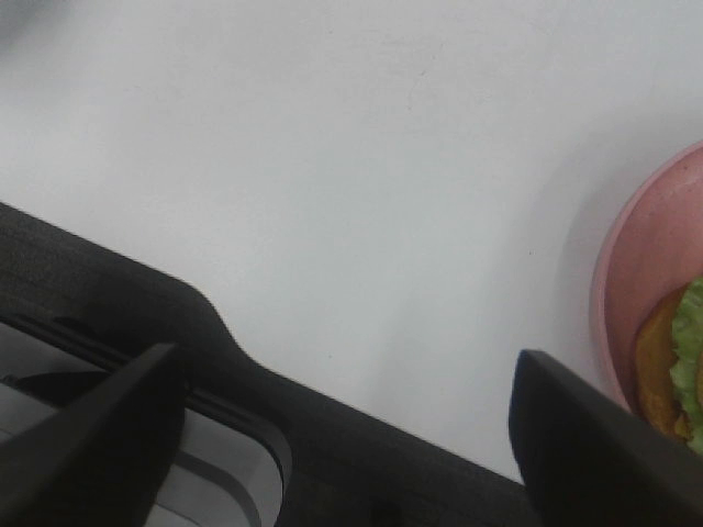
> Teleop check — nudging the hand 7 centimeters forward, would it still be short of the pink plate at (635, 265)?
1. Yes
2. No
1. Yes
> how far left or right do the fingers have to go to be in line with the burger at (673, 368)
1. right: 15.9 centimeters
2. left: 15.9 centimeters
1. right: 15.9 centimeters
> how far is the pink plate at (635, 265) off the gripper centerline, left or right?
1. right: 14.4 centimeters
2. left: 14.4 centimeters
1. right: 14.4 centimeters
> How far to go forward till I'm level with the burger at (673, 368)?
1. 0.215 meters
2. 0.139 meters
2. 0.139 meters
